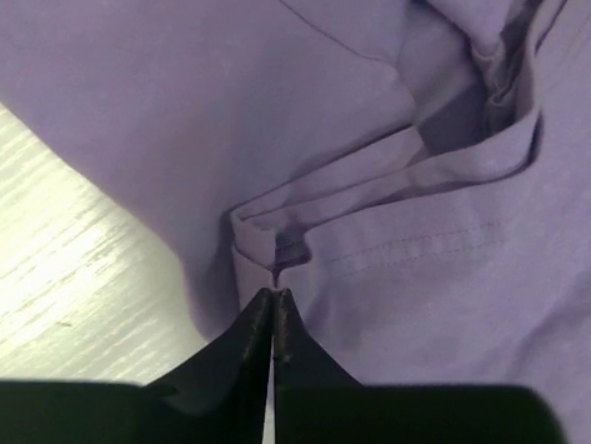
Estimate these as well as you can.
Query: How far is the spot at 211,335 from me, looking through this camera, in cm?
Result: roughly 18.0 cm
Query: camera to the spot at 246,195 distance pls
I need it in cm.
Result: roughly 17.1 cm
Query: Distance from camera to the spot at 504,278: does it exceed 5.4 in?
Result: yes
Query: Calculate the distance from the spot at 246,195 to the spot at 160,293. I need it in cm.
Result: roughly 4.7 cm
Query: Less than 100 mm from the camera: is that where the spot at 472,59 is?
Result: no
